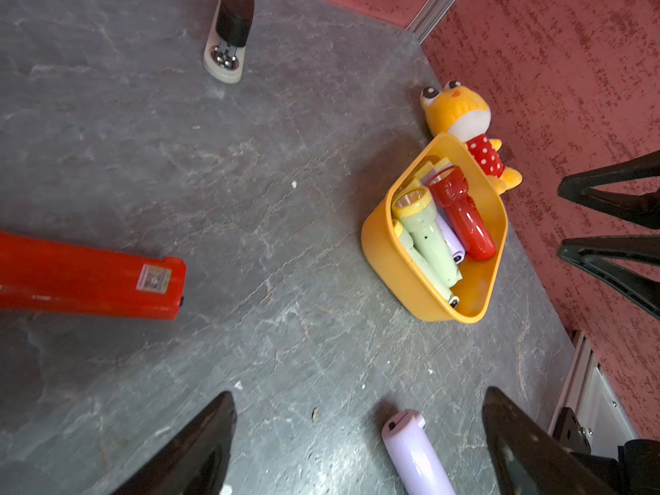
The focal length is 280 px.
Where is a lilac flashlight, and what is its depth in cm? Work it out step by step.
Location: (412, 453)
Opposite edges: (394, 467), (434, 450)
Apparent size = √((434 − 394)² + (467 − 450)²) = 43 px
Actual size ≈ 3.6 cm
Depth = focal length × actual size ÷ apparent size = 280 × 3.6 ÷ 43 = 23.4 cm
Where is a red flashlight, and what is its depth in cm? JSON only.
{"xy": [73, 274], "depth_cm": 15.1}
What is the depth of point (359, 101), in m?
0.41
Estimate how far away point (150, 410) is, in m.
0.17
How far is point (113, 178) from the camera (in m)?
0.20
